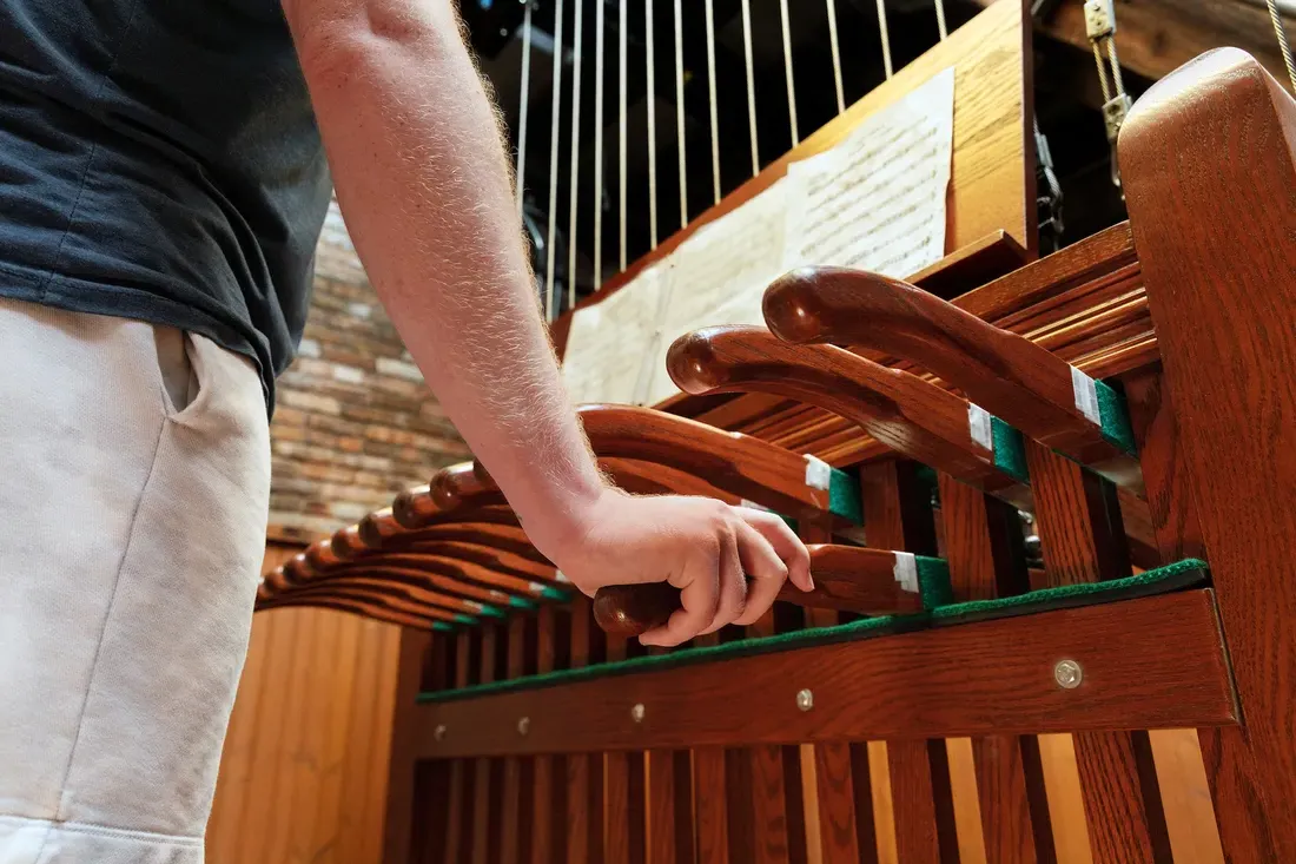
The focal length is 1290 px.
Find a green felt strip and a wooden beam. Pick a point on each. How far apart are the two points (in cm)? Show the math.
Green felt strip: pixel (866, 631), depth ≈ 128.6 cm
Wooden beam: pixel (884, 687), depth ≈ 125.5 cm
Difference across the image ≈ 5.2 cm
Depth difference = 128.6 − 125.5 = 3.1 cm
Straight-line distance = √(difference across the image² + depth difference²) = √(5.2² + 3.1²) = 6.1 cm
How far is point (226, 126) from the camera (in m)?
1.069
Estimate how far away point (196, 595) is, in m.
0.987
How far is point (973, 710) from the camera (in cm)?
117.6
